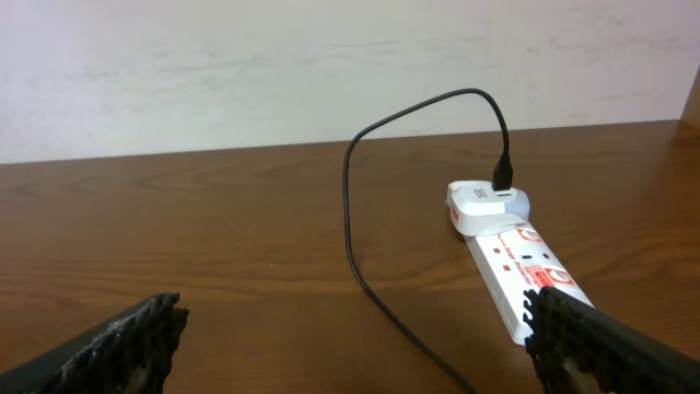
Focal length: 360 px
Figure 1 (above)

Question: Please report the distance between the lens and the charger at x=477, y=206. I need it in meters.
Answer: about 0.328 meters

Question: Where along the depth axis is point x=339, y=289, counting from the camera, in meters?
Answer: about 0.323 meters

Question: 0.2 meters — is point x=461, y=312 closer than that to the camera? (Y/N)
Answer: N

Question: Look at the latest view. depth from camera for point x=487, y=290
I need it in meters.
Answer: about 0.305 meters

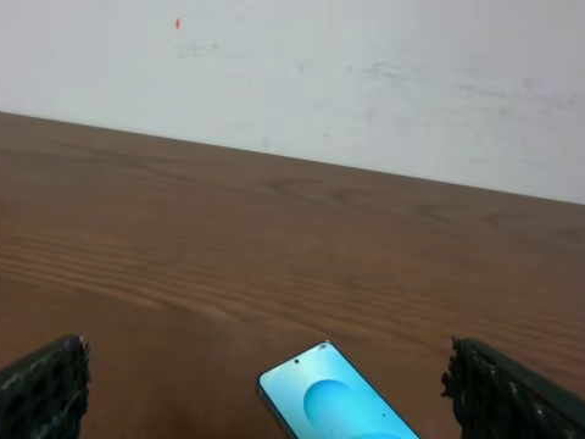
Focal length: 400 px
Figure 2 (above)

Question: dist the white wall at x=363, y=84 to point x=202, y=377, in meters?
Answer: about 0.446 meters

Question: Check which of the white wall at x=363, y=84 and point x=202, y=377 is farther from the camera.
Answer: the white wall at x=363, y=84

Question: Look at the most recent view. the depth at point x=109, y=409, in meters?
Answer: about 0.238 meters

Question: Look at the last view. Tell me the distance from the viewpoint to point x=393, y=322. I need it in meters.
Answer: about 0.347 meters

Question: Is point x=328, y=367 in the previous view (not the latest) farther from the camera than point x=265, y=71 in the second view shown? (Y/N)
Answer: N

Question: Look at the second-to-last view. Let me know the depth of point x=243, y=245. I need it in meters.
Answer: about 0.393 meters

